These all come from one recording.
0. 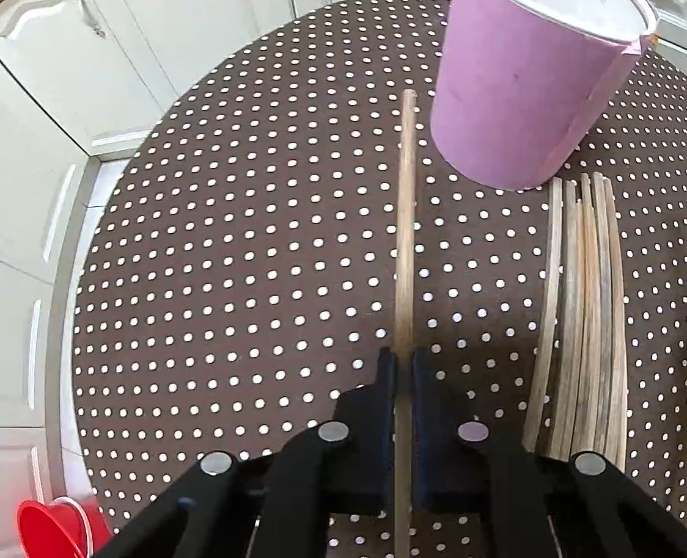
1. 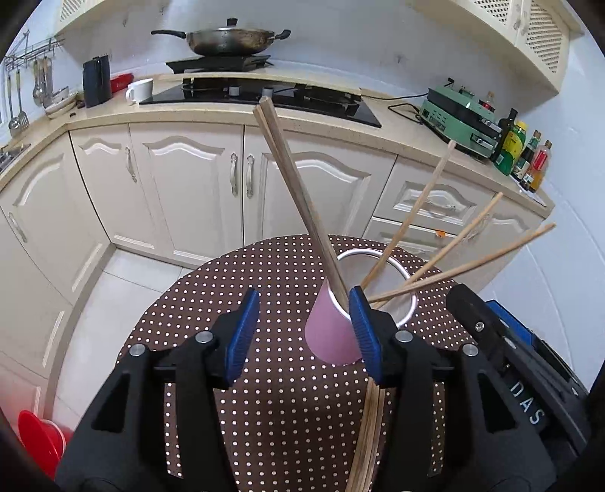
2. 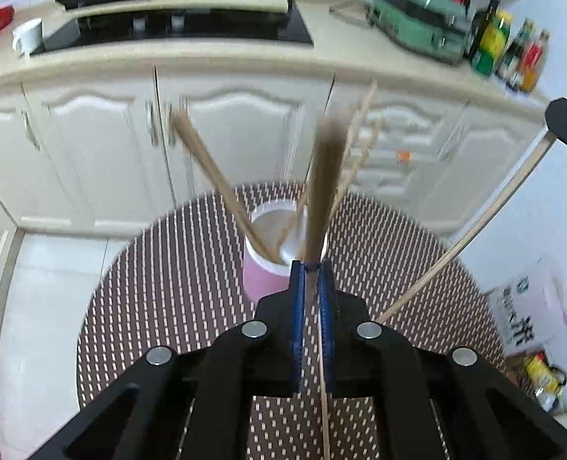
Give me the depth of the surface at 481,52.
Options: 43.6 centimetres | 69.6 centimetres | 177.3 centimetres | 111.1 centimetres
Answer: 69.6 centimetres
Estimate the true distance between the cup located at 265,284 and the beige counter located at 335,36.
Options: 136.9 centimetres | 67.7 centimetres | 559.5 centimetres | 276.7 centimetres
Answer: 67.7 centimetres
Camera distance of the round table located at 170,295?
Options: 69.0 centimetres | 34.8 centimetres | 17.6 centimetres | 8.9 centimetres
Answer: 34.8 centimetres
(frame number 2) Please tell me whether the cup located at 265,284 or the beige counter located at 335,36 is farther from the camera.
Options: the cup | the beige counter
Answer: the beige counter
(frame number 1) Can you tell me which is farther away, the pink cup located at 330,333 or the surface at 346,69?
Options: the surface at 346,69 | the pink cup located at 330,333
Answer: the surface at 346,69
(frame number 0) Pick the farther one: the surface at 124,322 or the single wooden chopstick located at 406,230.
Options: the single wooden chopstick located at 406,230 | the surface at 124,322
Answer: the surface at 124,322
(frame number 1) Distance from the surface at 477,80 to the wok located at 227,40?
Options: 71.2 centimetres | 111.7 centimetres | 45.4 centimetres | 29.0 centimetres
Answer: 111.7 centimetres
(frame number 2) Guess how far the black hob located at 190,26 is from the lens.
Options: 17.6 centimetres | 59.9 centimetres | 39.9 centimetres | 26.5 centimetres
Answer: 59.9 centimetres
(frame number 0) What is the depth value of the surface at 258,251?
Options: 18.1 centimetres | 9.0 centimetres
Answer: 18.1 centimetres
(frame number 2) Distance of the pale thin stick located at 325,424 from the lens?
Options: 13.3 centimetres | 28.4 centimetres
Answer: 28.4 centimetres
